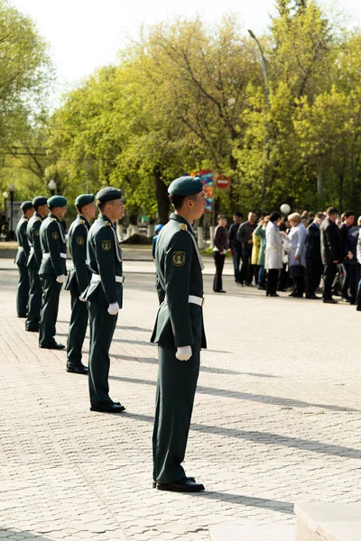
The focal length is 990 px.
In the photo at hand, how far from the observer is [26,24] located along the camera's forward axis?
46000 mm

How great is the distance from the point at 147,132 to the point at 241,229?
2611cm

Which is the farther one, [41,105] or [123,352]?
[41,105]

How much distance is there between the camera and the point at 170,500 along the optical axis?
5527 millimetres

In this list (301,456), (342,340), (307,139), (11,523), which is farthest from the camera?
(307,139)

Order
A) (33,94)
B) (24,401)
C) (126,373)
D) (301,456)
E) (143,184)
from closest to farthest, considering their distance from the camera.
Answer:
(301,456)
(24,401)
(126,373)
(33,94)
(143,184)

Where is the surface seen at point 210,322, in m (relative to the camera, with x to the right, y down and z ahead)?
(0.48, 0.83, 15.77)

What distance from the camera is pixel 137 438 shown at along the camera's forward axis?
7.16 m

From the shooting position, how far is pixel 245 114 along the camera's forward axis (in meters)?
39.7

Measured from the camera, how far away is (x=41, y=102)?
47438 millimetres

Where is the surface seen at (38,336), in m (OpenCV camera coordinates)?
(-1.94, 0.91, 13.48)

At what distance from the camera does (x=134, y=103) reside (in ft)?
165

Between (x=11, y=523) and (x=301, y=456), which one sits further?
(x=301, y=456)

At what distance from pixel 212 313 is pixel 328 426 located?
31.6ft

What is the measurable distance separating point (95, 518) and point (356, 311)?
531 inches

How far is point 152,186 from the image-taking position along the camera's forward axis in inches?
2260

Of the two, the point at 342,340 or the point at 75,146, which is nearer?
the point at 342,340

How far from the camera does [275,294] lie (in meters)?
21.7

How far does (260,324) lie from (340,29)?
29966 mm

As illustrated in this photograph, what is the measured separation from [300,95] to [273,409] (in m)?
32.0

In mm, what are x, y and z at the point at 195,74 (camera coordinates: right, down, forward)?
(619, -8161, 41031)

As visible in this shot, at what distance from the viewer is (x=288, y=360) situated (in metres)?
11.5

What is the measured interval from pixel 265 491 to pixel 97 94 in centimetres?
5554
